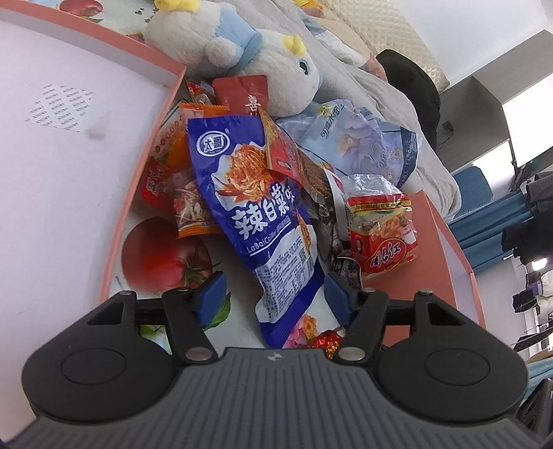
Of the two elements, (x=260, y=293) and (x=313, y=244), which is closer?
(x=260, y=293)

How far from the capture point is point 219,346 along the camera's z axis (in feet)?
0.525

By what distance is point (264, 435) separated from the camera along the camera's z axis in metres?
0.035

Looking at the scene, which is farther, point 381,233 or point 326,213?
point 326,213

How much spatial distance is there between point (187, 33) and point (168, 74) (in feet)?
0.154

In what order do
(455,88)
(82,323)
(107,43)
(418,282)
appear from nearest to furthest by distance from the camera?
(82,323) → (107,43) → (418,282) → (455,88)

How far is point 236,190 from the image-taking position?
0.567 ft

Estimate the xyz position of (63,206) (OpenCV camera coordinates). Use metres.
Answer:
(-0.134, -0.007, 0.122)

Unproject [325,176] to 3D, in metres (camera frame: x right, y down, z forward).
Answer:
(0.056, -0.046, 0.291)

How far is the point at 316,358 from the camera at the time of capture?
2.26 inches

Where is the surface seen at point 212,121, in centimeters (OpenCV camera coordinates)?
(-4.3, -6.4, 16.3)

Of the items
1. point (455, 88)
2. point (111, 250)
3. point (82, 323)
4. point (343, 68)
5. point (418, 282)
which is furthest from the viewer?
point (455, 88)

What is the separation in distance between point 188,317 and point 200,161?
0.337ft

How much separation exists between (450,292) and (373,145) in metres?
0.242

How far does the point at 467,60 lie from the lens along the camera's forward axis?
136.8cm

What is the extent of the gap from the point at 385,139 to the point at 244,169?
0.301m

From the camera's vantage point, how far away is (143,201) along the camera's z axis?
0.170m

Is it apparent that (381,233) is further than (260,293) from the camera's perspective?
Yes

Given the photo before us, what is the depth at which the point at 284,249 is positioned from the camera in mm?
206

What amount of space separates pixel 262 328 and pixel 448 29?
2.250m

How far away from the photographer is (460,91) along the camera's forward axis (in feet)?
5.109

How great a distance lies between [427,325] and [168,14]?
0.299 m

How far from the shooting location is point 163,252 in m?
0.165
